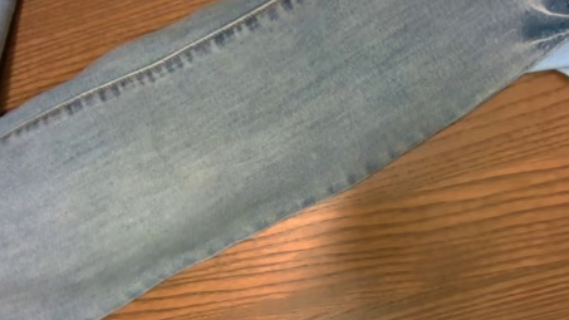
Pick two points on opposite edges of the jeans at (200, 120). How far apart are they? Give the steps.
True size ≈ 16.0 cm
Edges: (153, 34), (260, 229)
Size in pixels = sqrt((260 - 153)^2 + (229 - 34)^2) = 222 px
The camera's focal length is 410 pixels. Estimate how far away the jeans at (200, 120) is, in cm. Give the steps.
Distance = focal length * true size / size in pixels = 410 * 16.0 / 222 = 29.5 cm
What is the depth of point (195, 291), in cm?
30.9
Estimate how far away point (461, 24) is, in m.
0.272
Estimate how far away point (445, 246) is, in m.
0.289
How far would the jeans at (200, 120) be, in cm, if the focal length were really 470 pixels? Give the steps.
Distance = focal length * true size / size in pixels = 470 * 16.0 / 222 = 33.9 cm
